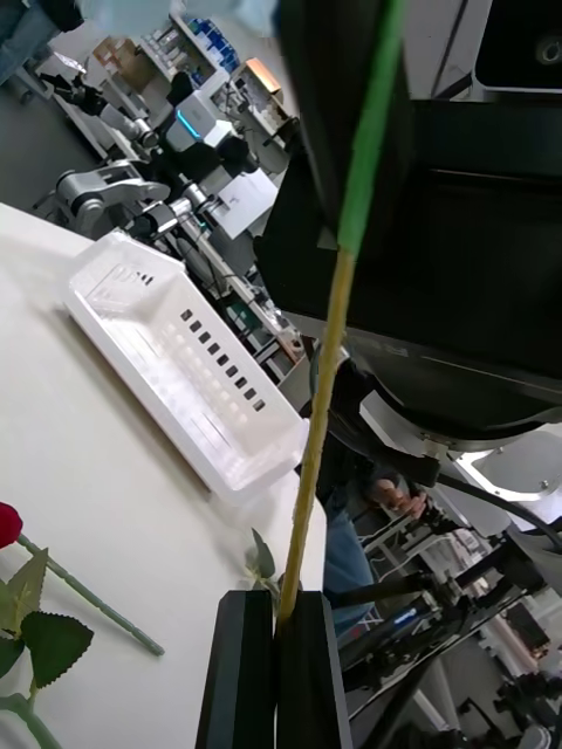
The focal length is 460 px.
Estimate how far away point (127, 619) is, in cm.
33.2
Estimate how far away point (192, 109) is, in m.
1.93
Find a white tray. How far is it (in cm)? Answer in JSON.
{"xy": [177, 364], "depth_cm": 77.4}
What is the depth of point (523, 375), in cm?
10.2
